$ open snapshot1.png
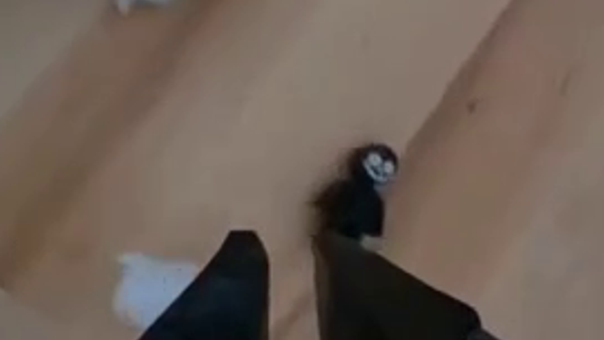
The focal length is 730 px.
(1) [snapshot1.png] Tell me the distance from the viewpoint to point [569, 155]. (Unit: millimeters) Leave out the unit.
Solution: 241
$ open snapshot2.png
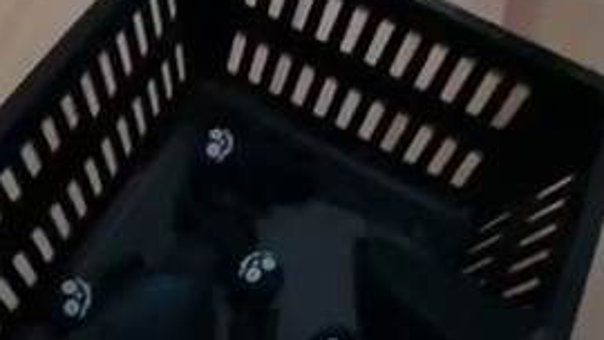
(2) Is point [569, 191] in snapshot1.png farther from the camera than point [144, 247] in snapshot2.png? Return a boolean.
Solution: true
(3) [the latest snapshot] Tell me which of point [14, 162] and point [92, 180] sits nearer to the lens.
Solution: point [14, 162]
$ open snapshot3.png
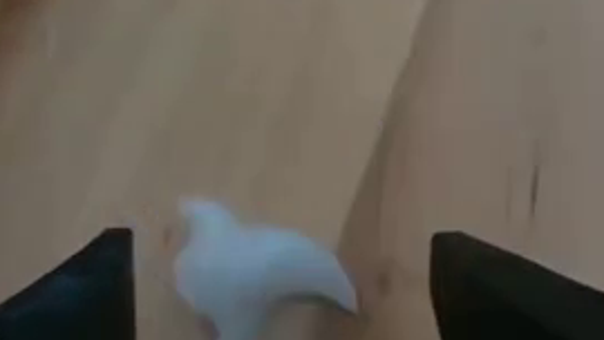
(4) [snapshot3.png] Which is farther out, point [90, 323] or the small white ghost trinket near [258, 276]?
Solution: small white ghost trinket near [258, 276]
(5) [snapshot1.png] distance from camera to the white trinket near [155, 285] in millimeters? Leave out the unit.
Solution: 191
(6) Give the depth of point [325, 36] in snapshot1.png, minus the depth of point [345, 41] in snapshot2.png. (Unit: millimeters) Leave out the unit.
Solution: 32
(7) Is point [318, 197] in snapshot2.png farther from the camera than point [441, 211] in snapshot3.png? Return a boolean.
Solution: true
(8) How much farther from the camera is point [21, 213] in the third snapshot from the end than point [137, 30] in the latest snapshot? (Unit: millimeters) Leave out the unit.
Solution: 39
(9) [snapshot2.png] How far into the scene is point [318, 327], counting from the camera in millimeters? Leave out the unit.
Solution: 175
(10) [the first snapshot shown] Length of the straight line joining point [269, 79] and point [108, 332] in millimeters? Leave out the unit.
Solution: 82
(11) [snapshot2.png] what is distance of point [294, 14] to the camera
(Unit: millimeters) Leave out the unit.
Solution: 180
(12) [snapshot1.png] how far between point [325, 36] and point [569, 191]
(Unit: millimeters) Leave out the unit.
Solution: 95
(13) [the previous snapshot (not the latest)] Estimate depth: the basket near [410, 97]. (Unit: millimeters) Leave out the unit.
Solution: 182
